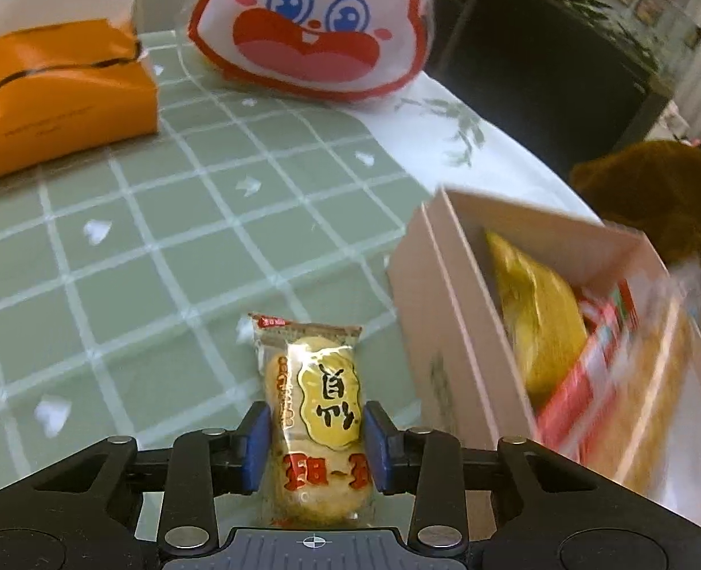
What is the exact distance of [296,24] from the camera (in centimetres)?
29.6

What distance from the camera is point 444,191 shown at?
0.662 ft

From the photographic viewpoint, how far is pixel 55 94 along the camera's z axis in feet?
0.648

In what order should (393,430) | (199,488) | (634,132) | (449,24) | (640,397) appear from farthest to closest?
(449,24)
(634,132)
(640,397)
(393,430)
(199,488)

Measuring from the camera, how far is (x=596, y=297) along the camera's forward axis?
0.295 meters

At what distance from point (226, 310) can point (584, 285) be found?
10.20 inches

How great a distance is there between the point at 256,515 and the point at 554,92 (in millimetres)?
2043

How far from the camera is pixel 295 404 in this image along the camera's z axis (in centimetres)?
13.4

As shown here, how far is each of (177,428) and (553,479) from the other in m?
0.143

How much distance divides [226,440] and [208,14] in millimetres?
326

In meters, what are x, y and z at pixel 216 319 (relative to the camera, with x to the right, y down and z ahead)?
(-0.064, 0.016, 0.198)

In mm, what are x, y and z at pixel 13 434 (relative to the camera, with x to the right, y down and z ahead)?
(-140, 62, 131)

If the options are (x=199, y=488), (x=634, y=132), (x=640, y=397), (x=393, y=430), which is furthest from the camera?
(x=634, y=132)

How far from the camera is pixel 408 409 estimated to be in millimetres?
199

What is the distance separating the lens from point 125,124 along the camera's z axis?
9.65 inches

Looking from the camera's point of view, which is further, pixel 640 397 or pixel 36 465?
pixel 640 397

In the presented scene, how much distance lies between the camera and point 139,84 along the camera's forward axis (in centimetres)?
23.6

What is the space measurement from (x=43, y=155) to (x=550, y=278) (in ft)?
1.035

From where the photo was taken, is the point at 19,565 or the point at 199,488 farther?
the point at 199,488

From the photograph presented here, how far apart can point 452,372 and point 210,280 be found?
126mm

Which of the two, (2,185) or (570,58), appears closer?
(2,185)

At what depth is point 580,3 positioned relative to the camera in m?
1.456

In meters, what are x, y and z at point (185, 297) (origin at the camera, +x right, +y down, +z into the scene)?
(-0.080, 0.006, 0.200)
